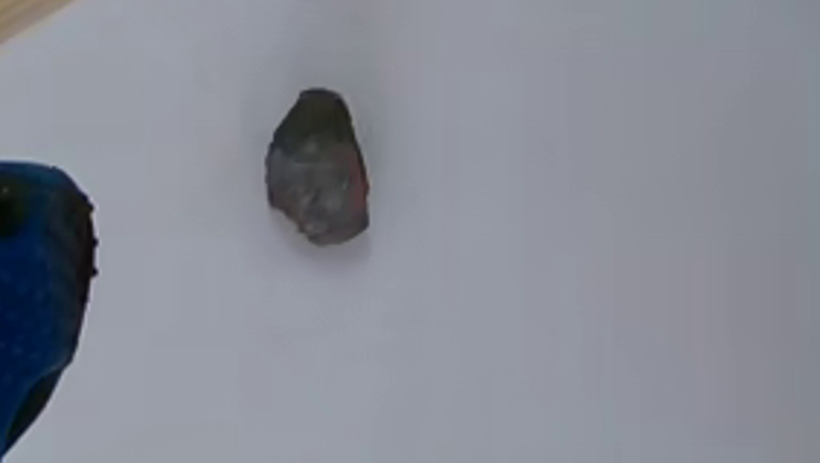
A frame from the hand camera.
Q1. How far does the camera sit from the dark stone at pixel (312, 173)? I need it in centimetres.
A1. It's roughly 21.2 cm from the lens.

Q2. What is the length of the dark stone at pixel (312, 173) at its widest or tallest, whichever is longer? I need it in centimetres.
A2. Around 2.9 cm, longest side.

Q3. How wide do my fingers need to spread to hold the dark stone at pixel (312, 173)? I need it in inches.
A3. I'd estimate 0.7 in.

